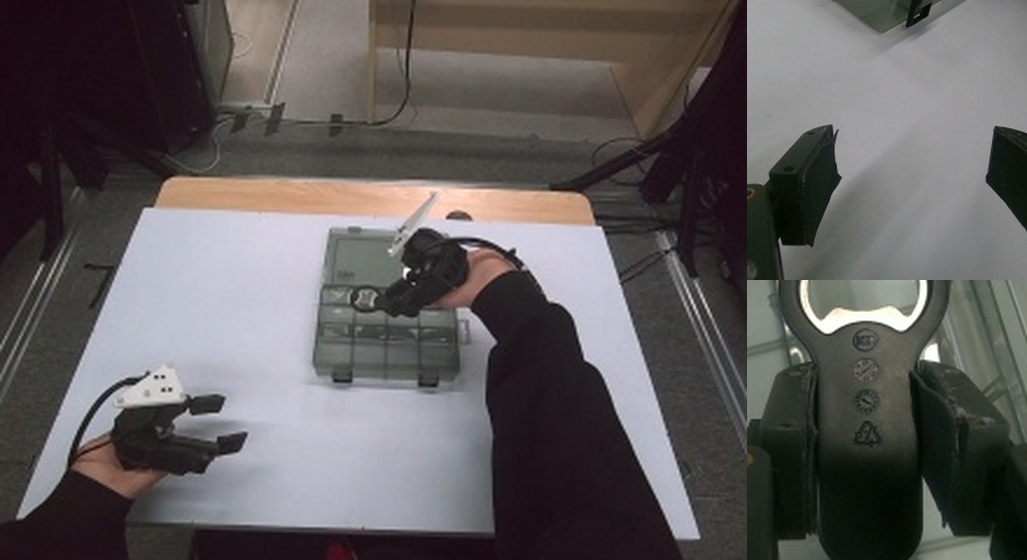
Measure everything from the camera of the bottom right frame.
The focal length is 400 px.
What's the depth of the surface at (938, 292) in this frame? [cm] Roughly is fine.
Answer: Close to 9 cm.
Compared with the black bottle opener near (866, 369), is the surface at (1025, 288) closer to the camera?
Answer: no
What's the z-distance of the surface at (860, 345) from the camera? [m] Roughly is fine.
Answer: Its depth is about 0.09 m.
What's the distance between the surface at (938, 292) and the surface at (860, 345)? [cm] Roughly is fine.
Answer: roughly 2 cm
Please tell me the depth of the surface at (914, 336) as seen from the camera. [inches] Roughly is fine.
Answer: Maybe 4 in.
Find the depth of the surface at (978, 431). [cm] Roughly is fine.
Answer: Around 7 cm.
